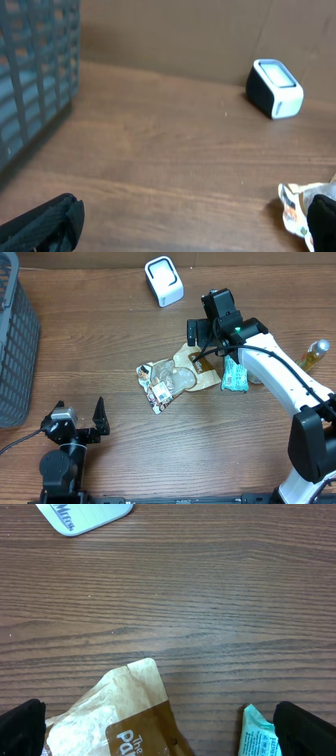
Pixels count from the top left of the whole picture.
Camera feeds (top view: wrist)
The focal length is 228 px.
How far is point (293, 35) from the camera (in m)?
0.538
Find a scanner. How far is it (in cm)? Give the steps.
Location: (274, 86)
Edge pixels: (251, 69), (299, 110)
Apparent span = √((299 - 251)² + (110 - 69)²) = 63 px
Real span ≈ 14.0 cm
Depth = focal length × real span / apparent span = 228 × 14.0 / 63 = 50.7 cm
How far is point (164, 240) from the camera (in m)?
0.235
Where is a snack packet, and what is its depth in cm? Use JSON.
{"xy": [292, 203], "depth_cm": 26.7}
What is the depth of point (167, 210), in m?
0.264
